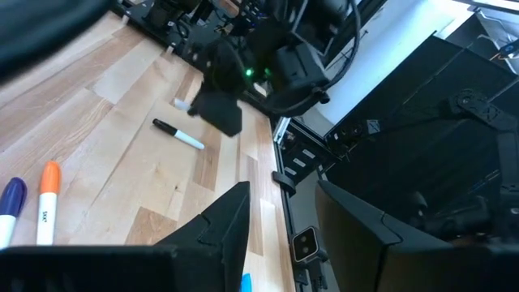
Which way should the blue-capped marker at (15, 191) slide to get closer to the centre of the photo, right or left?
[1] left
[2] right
[2]
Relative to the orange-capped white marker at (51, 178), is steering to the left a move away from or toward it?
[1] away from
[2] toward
[2]
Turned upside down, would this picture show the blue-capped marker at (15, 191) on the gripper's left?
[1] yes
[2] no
[2]
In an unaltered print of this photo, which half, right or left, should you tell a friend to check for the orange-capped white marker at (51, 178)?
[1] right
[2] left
[2]
